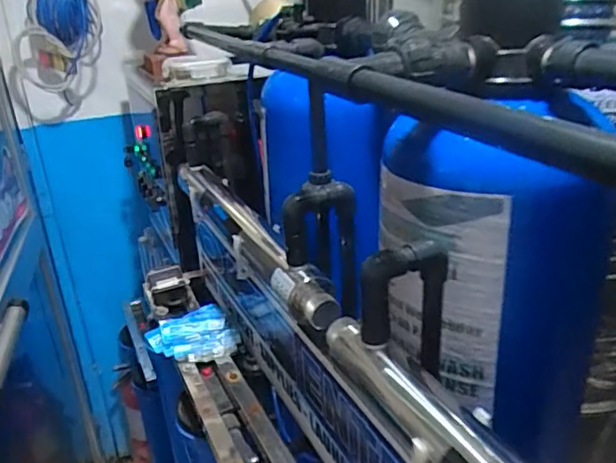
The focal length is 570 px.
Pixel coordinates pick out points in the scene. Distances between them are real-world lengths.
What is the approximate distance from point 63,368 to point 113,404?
200 millimetres

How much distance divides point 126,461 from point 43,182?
1.01 meters

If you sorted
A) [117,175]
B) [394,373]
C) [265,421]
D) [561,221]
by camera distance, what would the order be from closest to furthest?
1. [394,373]
2. [561,221]
3. [265,421]
4. [117,175]

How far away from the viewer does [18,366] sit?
171.2 centimetres

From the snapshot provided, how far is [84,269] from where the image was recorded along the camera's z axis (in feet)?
5.54

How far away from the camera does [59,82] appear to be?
4.779ft

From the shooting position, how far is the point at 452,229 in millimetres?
551

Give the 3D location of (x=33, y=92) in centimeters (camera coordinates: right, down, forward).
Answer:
(-71.3, -36.2, 147.8)

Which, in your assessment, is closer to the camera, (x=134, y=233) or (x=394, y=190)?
(x=394, y=190)

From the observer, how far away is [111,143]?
1493 mm

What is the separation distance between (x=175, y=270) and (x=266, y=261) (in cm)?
33.1

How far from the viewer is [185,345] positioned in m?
0.93

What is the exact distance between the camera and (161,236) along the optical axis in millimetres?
1493

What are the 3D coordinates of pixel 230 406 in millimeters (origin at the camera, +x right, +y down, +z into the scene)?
(-114, 257, 839)

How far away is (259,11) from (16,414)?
4.622ft

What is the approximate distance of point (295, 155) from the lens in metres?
0.89

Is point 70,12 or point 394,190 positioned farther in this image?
point 70,12

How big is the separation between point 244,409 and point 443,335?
36.4cm

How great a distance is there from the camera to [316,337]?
673mm

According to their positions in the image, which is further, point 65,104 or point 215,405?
point 65,104

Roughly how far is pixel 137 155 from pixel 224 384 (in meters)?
0.78

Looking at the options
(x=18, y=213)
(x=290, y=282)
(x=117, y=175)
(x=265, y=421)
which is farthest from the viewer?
(x=117, y=175)

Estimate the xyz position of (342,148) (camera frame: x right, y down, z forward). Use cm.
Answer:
(5.8, -13.7, 94.2)
